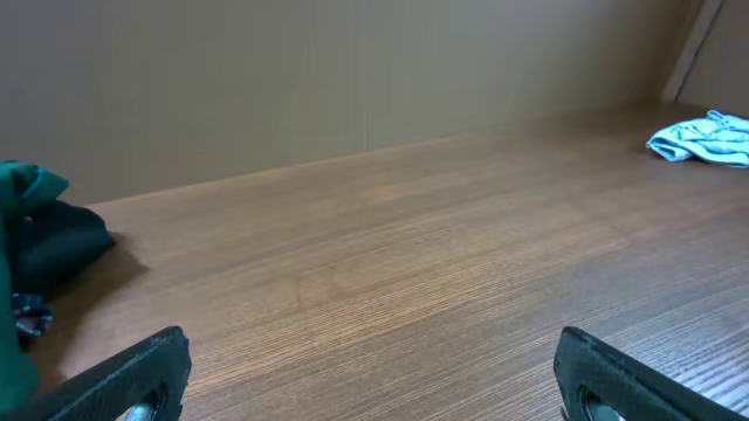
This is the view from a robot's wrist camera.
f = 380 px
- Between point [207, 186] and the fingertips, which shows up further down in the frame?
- In the frame, the fingertips appear further down.
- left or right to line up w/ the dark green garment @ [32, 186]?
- I'd say left.
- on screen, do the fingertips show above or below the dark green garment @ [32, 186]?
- In the image, the fingertips are below the dark green garment @ [32, 186].
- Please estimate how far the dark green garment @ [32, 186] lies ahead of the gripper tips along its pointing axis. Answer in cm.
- Around 25.2 cm to go.
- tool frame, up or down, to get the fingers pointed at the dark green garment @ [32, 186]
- Move the gripper down.
